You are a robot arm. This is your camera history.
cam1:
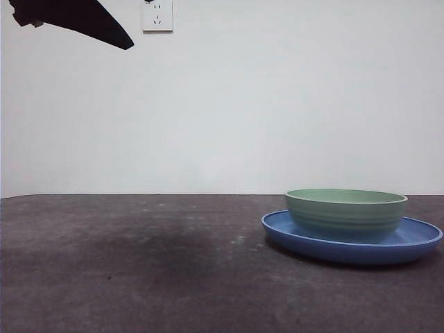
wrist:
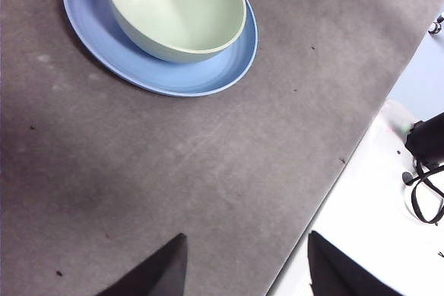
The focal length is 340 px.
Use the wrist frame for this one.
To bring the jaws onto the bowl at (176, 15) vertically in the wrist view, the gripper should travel 8.6 centimetres up.
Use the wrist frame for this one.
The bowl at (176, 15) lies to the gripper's left.
